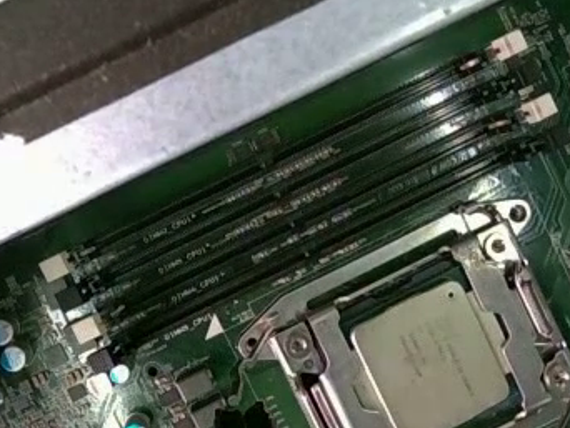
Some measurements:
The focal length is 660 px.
### From where this photo was taken, how far away is the spot at (207, 405)?
A: 206 mm B: 432 mm
A: 206 mm

### Could you tell me how far apart the spot at (412, 99) and the spot at (145, 295) really are?
A: 103 mm B: 205 mm
A: 103 mm

### Kindly provide the distance between the spot at (75, 233) and the spot at (325, 202).
A: 79 mm B: 534 mm C: 149 mm D: 282 mm
A: 79 mm

### How far away from the viewer does the spot at (145, 295) sit?
A: 322 mm B: 203 mm
B: 203 mm

